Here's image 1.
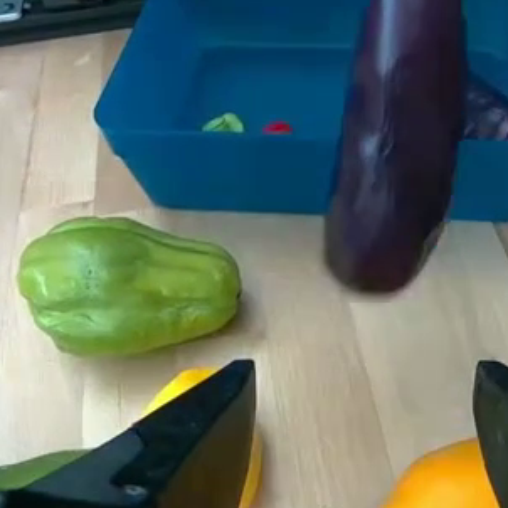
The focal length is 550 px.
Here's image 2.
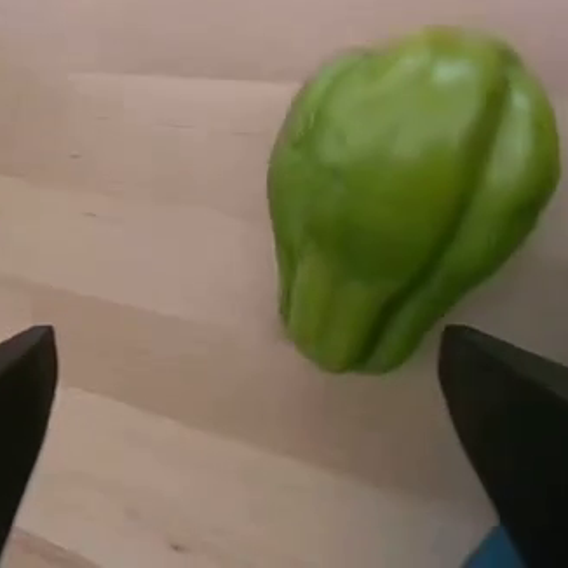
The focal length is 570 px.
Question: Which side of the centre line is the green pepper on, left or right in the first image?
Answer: left

